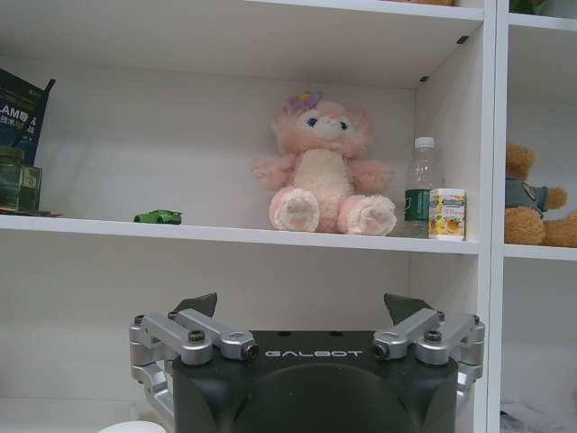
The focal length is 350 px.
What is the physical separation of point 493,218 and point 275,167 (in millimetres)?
341

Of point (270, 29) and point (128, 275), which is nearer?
point (270, 29)

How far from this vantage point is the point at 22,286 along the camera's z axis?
27.21 inches

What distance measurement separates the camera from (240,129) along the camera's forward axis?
2.390 feet

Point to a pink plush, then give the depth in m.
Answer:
(322, 167), 0.601 m

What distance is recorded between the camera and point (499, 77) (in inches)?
20.42

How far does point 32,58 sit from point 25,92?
9.7cm

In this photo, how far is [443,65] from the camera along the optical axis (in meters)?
0.640

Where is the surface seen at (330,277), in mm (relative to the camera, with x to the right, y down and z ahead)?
(95, 118, 725)

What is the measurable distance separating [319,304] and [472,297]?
0.977 feet

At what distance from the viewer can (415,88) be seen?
751 mm

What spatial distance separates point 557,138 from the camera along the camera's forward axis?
2.516 feet

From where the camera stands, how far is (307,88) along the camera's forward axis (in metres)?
0.741

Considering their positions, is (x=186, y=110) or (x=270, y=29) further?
(x=186, y=110)

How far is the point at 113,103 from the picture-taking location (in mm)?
718

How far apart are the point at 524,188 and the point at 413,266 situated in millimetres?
246

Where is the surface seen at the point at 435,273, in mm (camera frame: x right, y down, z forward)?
(268, 96, 623)

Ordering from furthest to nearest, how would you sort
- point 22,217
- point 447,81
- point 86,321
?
point 86,321, point 447,81, point 22,217

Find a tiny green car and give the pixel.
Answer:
(158, 217)
